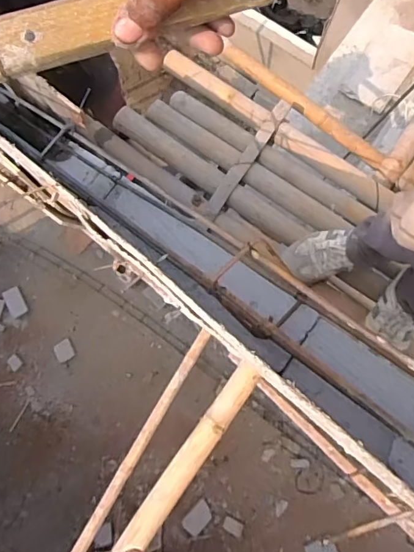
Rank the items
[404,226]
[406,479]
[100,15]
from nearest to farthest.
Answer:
1. [100,15]
2. [406,479]
3. [404,226]

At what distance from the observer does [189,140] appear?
114.2cm

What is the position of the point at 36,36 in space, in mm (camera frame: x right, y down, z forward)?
(-97, -135, 238)

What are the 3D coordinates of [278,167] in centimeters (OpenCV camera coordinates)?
(18.5, -28.3, 115.6)

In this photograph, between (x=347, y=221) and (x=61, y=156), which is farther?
(x=347, y=221)

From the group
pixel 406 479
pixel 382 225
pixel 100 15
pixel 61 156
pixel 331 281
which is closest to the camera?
pixel 100 15

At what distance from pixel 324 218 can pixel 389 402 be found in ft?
2.488

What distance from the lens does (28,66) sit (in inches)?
9.64

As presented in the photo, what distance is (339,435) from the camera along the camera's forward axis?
1.067 feet

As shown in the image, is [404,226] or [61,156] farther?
[61,156]

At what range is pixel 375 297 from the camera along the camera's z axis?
1123 millimetres

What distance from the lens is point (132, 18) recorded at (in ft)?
0.756

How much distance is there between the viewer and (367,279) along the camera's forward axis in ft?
3.695

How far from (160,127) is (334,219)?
499 mm

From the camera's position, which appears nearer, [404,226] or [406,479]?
[406,479]

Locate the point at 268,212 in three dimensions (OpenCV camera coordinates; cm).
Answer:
(15.5, -16.8, 115.9)

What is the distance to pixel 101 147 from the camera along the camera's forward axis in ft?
3.782

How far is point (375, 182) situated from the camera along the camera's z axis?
1.175 m

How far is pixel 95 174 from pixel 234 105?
1.946 ft

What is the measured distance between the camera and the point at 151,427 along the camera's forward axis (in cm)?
226.9

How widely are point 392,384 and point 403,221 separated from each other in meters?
0.295

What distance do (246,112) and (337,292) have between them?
1.641 feet

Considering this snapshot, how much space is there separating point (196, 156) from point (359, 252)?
0.455 meters
